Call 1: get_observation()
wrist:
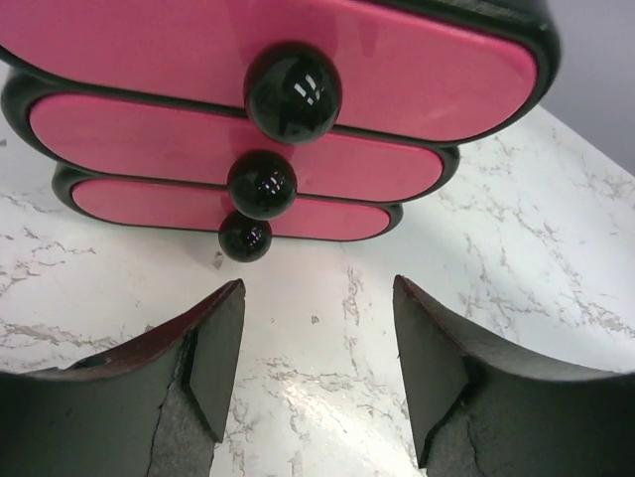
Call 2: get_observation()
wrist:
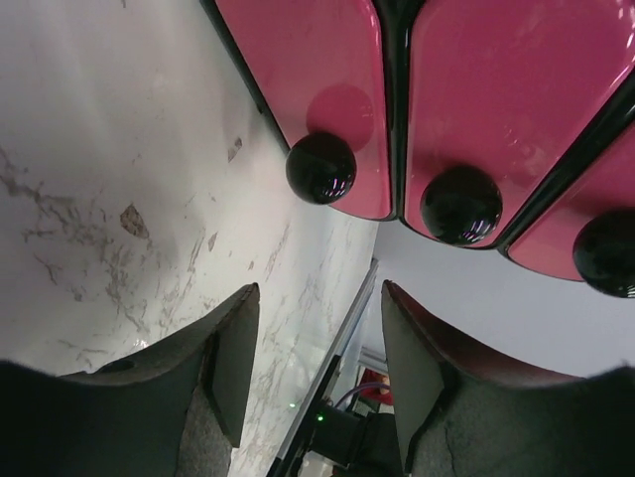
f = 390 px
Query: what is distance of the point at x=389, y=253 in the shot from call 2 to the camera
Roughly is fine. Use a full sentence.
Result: As far as I can tell, the point at x=389, y=253 in the shot from call 2 is 71 cm from the camera.
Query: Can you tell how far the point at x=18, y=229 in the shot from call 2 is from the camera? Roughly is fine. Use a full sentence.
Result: The point at x=18, y=229 in the shot from call 2 has a depth from the camera of 9 cm.
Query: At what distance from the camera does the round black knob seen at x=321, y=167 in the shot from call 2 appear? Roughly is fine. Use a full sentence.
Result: The camera is separated from the round black knob seen at x=321, y=167 in the shot from call 2 by 16 cm.
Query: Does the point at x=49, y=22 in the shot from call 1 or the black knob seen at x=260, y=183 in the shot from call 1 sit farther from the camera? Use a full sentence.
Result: Comparing how far the point at x=49, y=22 in the shot from call 1 and the black knob seen at x=260, y=183 in the shot from call 1 are from the camera, the farther is the black knob seen at x=260, y=183 in the shot from call 1.
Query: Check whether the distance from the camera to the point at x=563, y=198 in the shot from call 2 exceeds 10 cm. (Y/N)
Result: Y.
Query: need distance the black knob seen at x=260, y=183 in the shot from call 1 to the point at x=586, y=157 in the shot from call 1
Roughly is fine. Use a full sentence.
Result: distance from the black knob seen at x=260, y=183 in the shot from call 1 to the point at x=586, y=157 in the shot from call 1 is roughly 40 cm
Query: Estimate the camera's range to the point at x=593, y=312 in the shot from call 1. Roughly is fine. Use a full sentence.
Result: The point at x=593, y=312 in the shot from call 1 lies at roughly 33 cm from the camera.
